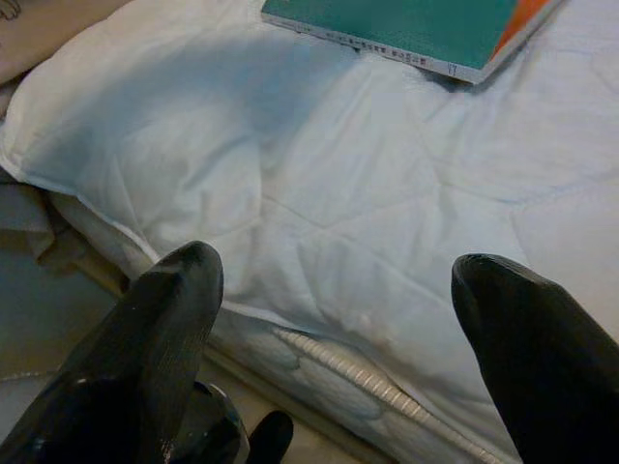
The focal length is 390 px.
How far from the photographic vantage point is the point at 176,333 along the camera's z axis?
7.1 centimetres

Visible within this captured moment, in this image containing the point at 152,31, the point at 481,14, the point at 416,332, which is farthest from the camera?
the point at 152,31

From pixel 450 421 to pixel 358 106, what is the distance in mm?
198

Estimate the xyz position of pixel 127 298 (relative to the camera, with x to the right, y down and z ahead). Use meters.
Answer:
(-0.033, 0.013, 0.071)

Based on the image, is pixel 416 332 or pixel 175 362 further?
pixel 416 332

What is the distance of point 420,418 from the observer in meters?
0.227

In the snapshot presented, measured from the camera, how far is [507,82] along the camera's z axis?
240mm

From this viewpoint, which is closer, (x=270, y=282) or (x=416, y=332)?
(x=416, y=332)

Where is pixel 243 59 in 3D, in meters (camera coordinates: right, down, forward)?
(-0.054, -0.141, 0.324)

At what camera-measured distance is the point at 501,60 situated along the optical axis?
0.820ft

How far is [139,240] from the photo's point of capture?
0.306m

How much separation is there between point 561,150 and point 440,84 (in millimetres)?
87

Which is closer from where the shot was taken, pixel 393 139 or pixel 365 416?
pixel 393 139

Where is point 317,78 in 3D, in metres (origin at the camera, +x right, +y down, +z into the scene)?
(0.007, -0.110, 0.286)

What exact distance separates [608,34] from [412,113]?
0.134 m

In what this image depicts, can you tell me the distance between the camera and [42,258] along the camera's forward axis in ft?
1.737

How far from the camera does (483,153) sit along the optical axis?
216 millimetres

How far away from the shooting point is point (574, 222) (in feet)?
0.604

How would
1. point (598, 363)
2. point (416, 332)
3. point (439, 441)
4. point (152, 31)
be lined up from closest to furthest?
point (598, 363) → point (416, 332) → point (439, 441) → point (152, 31)

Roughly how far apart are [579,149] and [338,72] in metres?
0.161

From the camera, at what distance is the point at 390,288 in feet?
0.678

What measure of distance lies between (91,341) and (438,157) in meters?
0.203

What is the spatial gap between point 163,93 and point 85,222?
6.66 inches
